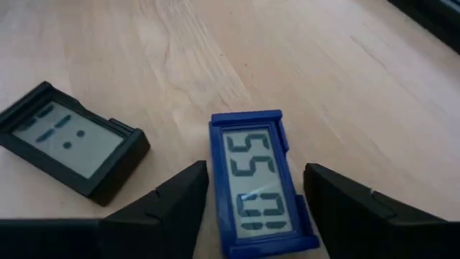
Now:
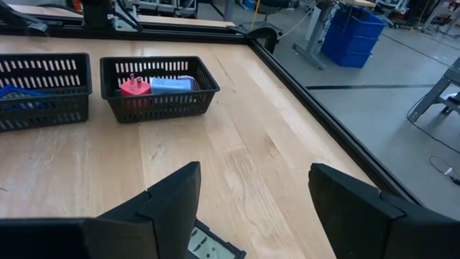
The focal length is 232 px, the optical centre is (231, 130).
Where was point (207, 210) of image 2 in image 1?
[94, 79]
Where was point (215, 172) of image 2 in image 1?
[118, 22]
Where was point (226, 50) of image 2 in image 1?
out of view
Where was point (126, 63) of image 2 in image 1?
out of view
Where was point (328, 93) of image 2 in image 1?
out of view
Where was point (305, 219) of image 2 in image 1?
[277, 74]
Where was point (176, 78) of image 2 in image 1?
out of view
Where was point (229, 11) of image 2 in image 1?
out of view
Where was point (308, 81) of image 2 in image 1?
out of view
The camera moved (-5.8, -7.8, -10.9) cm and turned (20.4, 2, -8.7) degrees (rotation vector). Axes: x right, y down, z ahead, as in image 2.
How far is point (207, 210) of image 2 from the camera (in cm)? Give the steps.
In image 1: (94, 79)
Lens distortion: small
With the camera's turn undone = (94, 79) rotated by (-20.4, -2, 8.7) degrees = (90, 141)
Disparity in x = 90 - 207 = -117 px
Pixels from centre = 90 - 231 = -141 px
Depth = (focal length · move right - pixels from centre · move ahead) / disparity = (232 · (-5.8) - (-141) · (-10.9)) / (-117) = (-1345.6 - 1536.9) / (-117) = -2882.5 / (-117) = 24.6 cm
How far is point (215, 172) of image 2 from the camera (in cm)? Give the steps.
In image 1: (118, 22)
Lens distortion: small
With the camera's turn undone = (118, 22) rotated by (-20.4, -2, 8.7) degrees = (130, 96)
Disparity in x = 130 - 215 = -85 px
Pixels from centre = 130 - 231 = -101 px
Depth = (focal length · move right - pixels from centre · move ahead) / disparity = (232 · (-5.8) - (-101) · (-10.9)) / (-85) = (-1345.6 - 1100.9) / (-85) = -2446.5 / (-85) = 28.8 cm
